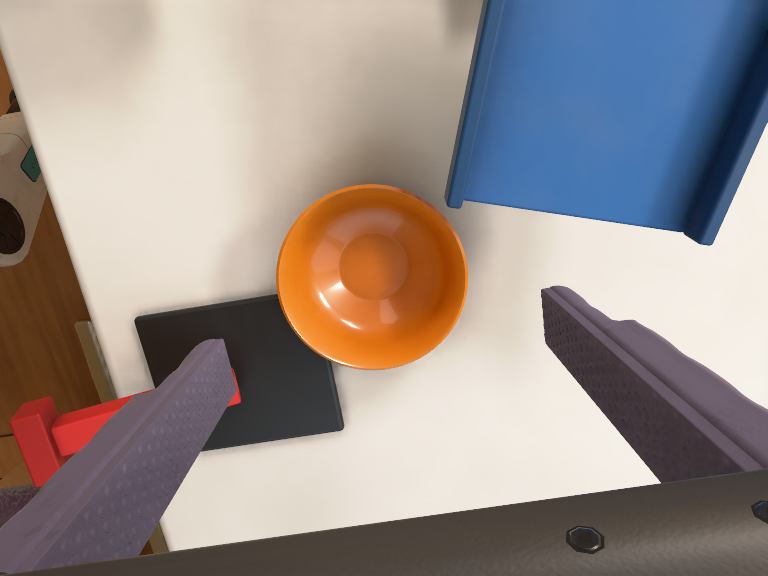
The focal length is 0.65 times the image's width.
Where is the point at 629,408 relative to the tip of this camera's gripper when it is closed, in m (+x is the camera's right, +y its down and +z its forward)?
(0.064, 0.010, -0.075)

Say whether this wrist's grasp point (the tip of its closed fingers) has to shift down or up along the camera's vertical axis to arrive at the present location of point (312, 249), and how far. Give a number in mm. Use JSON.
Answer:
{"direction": "up", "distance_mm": 48}

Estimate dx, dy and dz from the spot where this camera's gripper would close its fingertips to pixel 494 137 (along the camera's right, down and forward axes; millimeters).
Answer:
(56, -98, 51)

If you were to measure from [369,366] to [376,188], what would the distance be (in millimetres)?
118

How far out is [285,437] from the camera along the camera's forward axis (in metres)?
0.404

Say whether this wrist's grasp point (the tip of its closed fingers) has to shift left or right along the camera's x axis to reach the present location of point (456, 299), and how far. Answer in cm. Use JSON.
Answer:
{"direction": "right", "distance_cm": 4.8}

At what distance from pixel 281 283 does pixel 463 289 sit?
11.8 centimetres

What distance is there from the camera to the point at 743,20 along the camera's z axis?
234 millimetres

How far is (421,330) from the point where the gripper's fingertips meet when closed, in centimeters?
15.1

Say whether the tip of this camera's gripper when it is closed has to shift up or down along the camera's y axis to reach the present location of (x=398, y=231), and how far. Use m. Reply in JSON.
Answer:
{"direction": "up", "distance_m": 0.061}

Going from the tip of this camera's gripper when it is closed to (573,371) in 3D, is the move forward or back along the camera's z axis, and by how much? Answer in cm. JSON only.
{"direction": "back", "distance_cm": 3.3}

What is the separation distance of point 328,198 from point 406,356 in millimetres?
117

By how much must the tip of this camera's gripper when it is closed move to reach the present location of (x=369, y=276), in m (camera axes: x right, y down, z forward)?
(-0.011, -0.030, 0.163)

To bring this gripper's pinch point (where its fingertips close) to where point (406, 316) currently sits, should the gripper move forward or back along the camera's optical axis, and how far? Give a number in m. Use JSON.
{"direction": "forward", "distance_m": 0.162}

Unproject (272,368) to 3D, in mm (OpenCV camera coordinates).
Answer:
(-86, 62, 388)

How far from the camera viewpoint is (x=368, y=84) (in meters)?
0.342

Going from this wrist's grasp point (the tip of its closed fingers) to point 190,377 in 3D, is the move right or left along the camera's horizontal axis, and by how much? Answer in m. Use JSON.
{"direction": "left", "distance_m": 0.066}

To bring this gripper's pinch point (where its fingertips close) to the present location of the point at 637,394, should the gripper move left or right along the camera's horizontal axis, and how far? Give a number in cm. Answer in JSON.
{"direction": "right", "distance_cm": 6.3}

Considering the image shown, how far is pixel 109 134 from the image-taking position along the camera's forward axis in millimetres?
350

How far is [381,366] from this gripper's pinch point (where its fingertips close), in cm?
13.8
